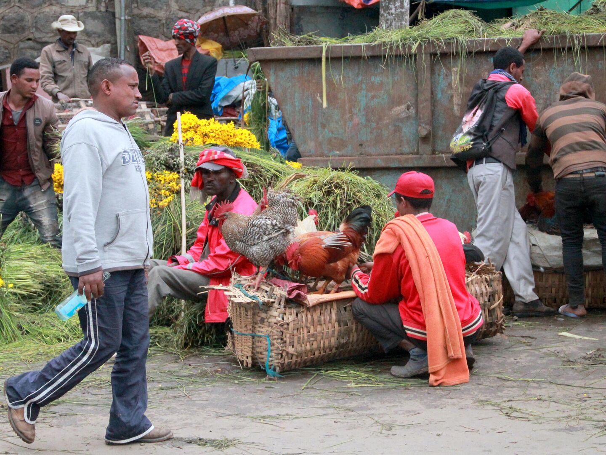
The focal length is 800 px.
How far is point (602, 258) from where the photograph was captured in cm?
647

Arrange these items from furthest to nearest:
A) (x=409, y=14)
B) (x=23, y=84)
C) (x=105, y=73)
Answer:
(x=409, y=14) → (x=23, y=84) → (x=105, y=73)

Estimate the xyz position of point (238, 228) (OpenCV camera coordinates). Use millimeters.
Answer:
(-407, 7, 5054)

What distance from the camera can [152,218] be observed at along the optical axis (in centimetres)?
652

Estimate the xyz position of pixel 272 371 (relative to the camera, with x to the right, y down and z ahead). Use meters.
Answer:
(-0.19, 0.90, 5.01)

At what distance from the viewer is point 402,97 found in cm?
723

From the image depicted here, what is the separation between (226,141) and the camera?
715 cm

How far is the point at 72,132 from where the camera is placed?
358 centimetres

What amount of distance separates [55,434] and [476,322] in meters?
2.57

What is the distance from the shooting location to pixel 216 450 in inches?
149

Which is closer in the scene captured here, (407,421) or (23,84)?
(407,421)

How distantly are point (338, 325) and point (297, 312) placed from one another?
34cm

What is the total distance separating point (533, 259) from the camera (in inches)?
266

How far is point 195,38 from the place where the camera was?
8.93 metres

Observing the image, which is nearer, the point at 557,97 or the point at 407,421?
the point at 407,421

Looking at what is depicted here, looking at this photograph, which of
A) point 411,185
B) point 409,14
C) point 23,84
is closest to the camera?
point 411,185

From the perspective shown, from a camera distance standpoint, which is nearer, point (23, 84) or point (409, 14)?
point (23, 84)

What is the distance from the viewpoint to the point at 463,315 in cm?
494

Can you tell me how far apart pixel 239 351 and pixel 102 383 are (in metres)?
0.89

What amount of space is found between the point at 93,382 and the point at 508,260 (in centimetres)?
349

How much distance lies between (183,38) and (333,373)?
4888mm

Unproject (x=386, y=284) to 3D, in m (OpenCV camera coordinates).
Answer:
(0.51, 0.35, 4.92)

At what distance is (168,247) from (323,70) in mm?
2163
